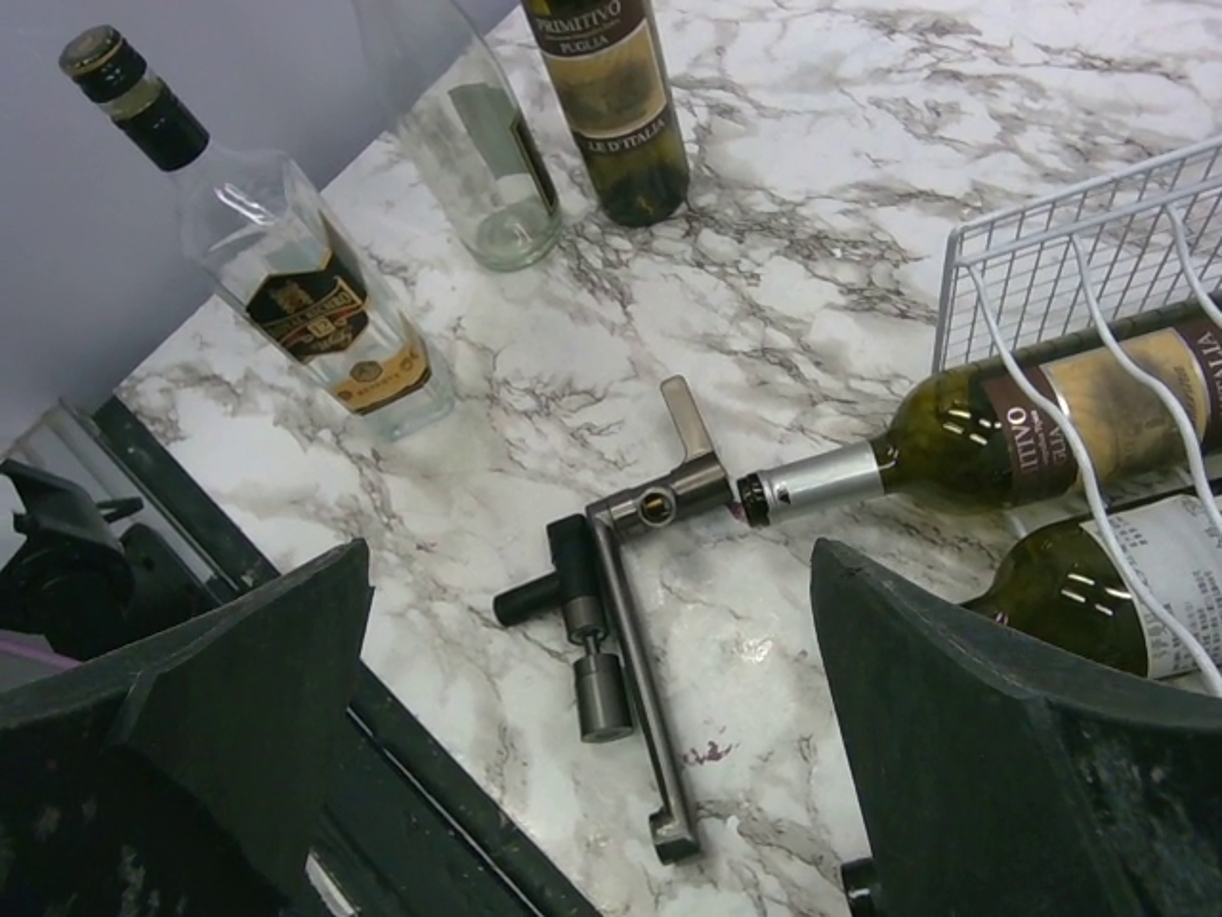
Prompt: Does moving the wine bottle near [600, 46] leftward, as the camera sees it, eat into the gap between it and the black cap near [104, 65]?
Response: Yes.

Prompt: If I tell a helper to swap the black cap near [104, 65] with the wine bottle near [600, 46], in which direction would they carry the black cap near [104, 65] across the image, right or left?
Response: Right.

